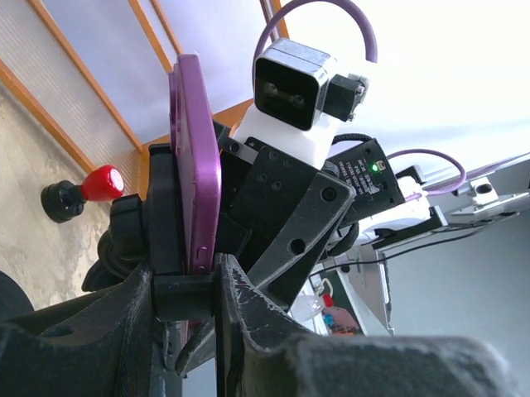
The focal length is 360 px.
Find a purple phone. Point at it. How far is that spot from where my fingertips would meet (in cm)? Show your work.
Where the fingertips would meet: at (193, 262), depth ≈ 14.8 cm
Purple phone: at (193, 141), depth ≈ 9.9 cm
Forward = object depth - fingertip depth = 9.9 - 14.8 = -4.9 cm
Right of the fingertips ≈ 0.2 cm
Down from the fingertips ≈ -4.2 cm
Straight-line distance = sqrt(forward^2 + right^2 + down^2) = sqrt((-4.9)^2 + 0.2^2 + (-4.2)^2) = 6.5 cm
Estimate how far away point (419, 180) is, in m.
0.505
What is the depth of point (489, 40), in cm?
62.8
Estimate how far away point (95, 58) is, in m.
0.607
